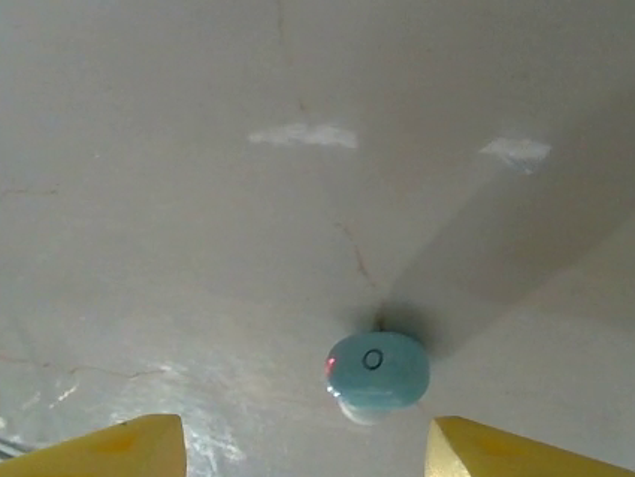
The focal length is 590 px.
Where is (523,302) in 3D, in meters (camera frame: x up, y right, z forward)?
(-0.011, 0.036, 0.105)

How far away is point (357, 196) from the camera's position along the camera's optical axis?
0.11 m

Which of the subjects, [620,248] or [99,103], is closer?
[620,248]

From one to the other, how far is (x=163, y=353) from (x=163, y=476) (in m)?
0.09

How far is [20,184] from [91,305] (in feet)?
0.13

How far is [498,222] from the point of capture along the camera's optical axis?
3.83 inches

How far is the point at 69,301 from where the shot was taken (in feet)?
0.55

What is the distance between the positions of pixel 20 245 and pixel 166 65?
0.09 metres

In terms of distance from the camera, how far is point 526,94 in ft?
0.27

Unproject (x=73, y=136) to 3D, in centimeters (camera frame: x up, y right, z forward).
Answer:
(2.2, -5.4, 12.7)

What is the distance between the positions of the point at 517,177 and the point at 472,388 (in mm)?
51

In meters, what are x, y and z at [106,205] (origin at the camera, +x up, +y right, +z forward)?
(0.008, -0.050, 0.136)

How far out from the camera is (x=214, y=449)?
0.608ft

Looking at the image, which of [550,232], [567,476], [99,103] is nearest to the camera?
[567,476]

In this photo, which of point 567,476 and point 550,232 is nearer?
point 567,476

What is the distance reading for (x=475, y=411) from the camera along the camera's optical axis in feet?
0.41

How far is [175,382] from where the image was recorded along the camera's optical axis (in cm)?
17.1

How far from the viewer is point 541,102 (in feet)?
0.27

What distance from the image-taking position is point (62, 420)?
0.22 m

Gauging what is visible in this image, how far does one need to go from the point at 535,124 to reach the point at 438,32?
0.02m

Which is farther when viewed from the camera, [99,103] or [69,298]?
[69,298]

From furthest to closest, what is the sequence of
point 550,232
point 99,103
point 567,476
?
1. point 99,103
2. point 550,232
3. point 567,476

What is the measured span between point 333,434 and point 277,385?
2.0cm
